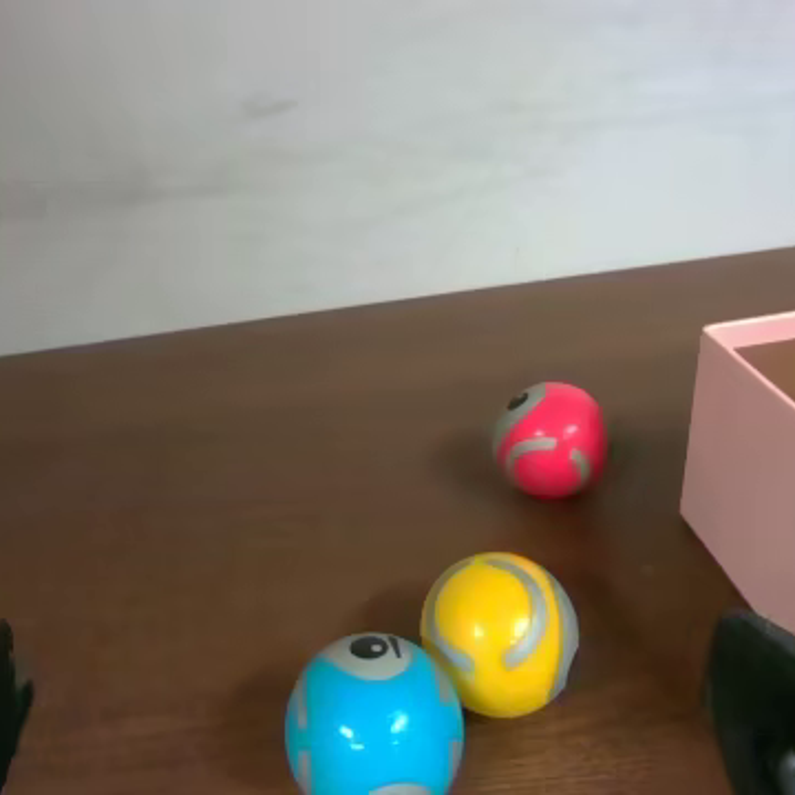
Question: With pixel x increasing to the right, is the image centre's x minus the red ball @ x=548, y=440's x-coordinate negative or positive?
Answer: Negative

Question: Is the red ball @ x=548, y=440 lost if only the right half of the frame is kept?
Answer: No

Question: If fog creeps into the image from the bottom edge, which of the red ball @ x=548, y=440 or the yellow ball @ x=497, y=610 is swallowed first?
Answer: The yellow ball

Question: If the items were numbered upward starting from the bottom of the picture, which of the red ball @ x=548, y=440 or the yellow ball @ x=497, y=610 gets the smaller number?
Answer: The yellow ball

